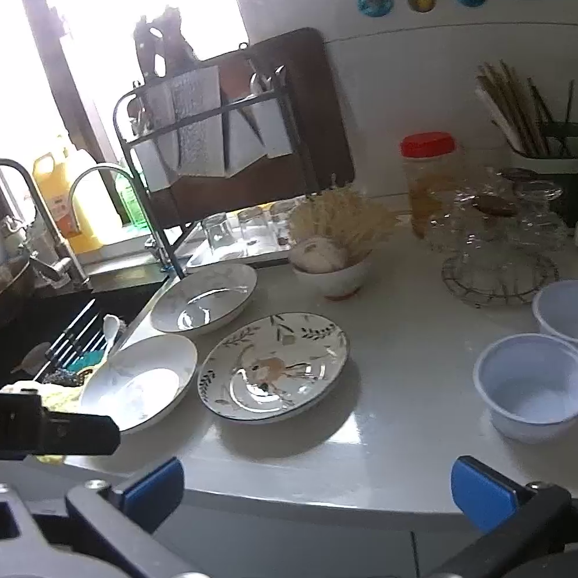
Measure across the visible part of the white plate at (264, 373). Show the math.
True size ≈ 18.2 cm
Edges: (199, 393), (347, 343)
Apparent size = √((347 - 199)² + (393 - 343)²) = 156 px
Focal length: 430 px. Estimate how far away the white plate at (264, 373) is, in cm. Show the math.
Depth = focal length × true size / apparent size = 430 × 18.2 / 156 = 50.2 cm
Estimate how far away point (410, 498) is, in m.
0.355
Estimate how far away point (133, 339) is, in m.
0.678
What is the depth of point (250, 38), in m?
0.601
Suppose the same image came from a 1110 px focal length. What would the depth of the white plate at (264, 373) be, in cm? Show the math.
Depth = focal length × true size / apparent size = 1110 × 18.2 / 156 = 129.5 cm
